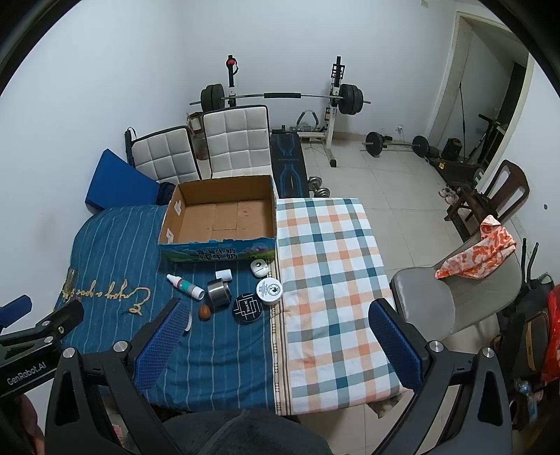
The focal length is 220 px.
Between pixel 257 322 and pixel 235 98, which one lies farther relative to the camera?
pixel 235 98

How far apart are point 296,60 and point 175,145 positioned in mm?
1523

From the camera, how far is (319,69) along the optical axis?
163.7 centimetres

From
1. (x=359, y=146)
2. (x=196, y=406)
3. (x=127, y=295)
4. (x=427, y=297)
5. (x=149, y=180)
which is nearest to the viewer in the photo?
(x=196, y=406)

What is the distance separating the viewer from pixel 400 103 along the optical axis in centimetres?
188.5

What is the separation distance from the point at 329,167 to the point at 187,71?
1.757m

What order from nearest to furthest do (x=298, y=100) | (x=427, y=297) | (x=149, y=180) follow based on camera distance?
1. (x=427, y=297)
2. (x=149, y=180)
3. (x=298, y=100)

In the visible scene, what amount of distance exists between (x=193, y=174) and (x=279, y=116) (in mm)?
1367

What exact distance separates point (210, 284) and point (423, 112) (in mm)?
2982

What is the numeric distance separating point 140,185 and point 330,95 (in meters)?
1.718

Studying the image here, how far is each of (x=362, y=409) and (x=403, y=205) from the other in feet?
5.551

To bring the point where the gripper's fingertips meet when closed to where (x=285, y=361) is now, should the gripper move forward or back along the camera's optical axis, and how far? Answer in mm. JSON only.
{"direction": "forward", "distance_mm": 326}

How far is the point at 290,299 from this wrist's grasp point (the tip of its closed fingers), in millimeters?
439

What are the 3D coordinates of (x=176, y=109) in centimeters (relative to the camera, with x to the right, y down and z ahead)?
(-88.7, -111.8, 149.0)

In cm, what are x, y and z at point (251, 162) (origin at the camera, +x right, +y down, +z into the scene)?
(-17.2, -47.9, 130.5)

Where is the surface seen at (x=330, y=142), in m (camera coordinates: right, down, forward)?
(0.558, -1.011, 2.084)

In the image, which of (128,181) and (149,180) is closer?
(128,181)

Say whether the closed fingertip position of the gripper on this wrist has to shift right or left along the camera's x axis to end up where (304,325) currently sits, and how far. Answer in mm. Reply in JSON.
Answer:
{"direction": "right", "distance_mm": 64}

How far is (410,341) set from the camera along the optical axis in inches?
2.90

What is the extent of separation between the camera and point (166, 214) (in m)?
0.585

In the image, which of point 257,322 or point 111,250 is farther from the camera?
point 111,250

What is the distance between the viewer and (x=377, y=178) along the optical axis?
1945 mm

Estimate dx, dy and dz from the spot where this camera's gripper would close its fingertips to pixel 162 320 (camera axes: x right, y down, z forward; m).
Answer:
(-0.059, 0.005, -0.038)

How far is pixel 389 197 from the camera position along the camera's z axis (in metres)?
1.792

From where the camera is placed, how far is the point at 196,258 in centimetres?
59.3

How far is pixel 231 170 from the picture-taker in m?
1.322

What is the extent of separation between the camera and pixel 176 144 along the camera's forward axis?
1.002m
